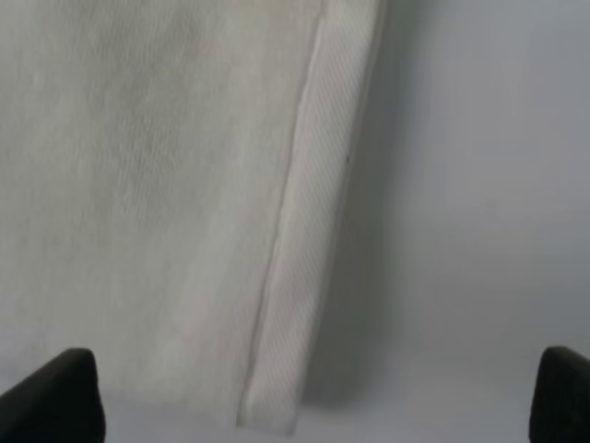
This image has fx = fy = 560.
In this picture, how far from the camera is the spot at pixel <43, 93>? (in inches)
8.0

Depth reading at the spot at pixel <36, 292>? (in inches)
8.2

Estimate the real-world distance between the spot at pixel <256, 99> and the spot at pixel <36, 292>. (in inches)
4.2

